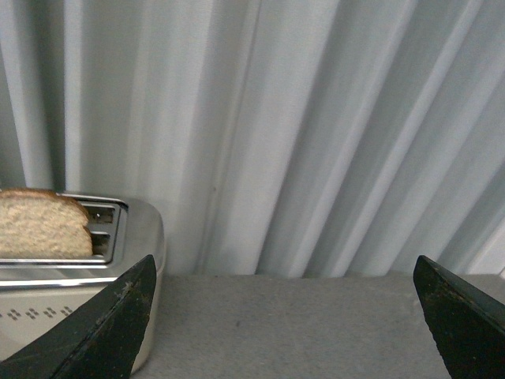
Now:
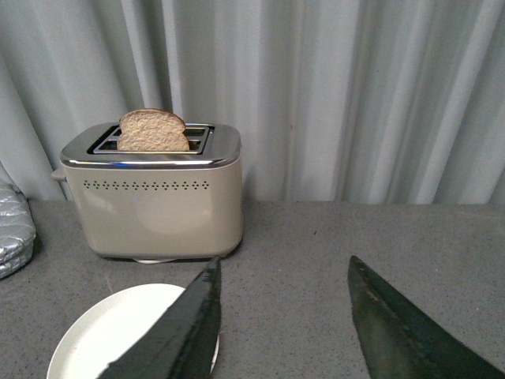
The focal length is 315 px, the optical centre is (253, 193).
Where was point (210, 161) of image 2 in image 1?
hidden
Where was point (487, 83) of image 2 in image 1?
[403, 173]
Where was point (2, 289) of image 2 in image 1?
out of view
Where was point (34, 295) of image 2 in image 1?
out of view
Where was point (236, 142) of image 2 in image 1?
[157, 234]
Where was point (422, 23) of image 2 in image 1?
[363, 116]
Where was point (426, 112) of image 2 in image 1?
[351, 193]
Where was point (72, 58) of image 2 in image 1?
out of view
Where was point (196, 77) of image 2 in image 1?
[104, 127]
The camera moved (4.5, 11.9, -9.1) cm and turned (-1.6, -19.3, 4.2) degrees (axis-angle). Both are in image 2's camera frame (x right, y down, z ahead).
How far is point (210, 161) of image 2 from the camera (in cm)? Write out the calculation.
Match in image 1: hidden, so can't triangulate
Depth by eye ≈ 41.3 cm
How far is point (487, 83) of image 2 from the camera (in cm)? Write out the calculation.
Match in image 1: (403, 173)
Lens distortion: small
Corrected for the turn = (403, 173) rotated by (1.6, 19.3, -4.2) degrees = (563, 139)
Parallax in x = 563 - 487 = 76 px
Pixels from centre = 563 - 253 = 310 px
Depth = (focal length × move right - pixels from centre × move ahead) / parallax = (315 × 4.5 - 310 × (-9.1)) / 76 = (1417.5 - (-2821)) / 76 = 4238.5 / 76 = 55.8 cm
